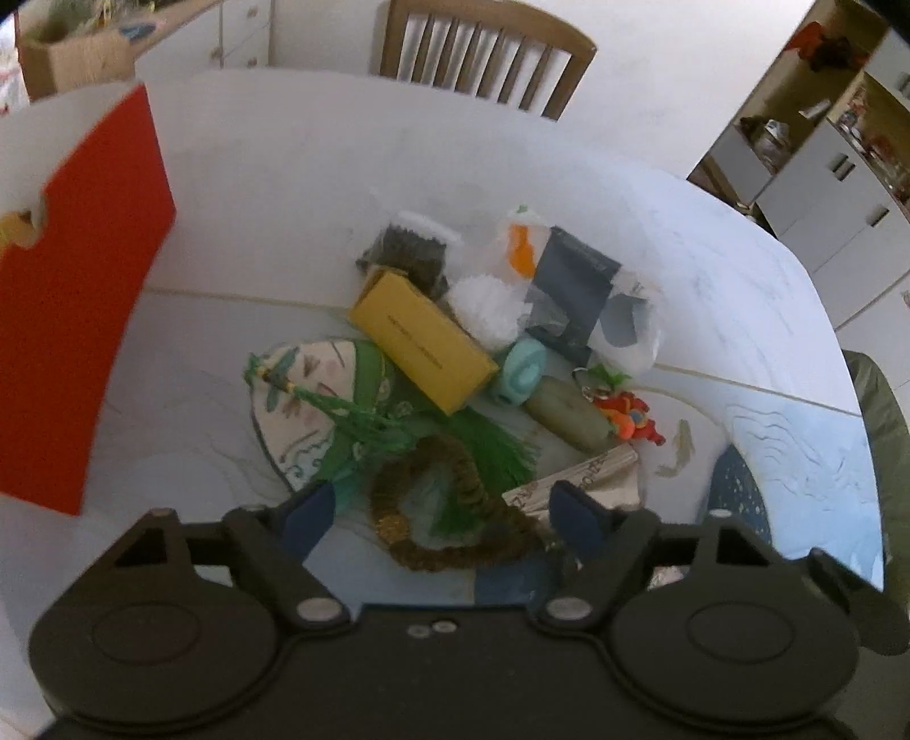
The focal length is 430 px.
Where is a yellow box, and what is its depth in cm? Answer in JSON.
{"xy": [421, 340], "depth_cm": 19.0}
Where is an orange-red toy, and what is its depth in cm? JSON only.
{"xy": [624, 409], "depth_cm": 23.0}
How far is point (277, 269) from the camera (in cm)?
22.6
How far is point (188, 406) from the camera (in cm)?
18.2
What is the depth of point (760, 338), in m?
0.321
